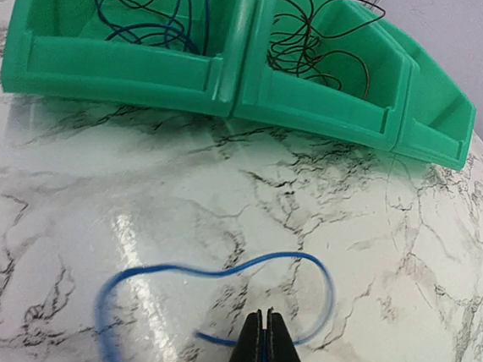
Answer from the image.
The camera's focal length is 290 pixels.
Determine whether the marble at pixel (100, 188) is positioned to the right of the gripper in the frame. -> No
up or down, gripper frame, gripper line to the marble at pixel (100, 188), how far -> Up by 3.3 centimeters
Along the gripper's pointing direction, how far is the fingertip plane from the marble at pixel (100, 188)? -> About 4.2 centimeters
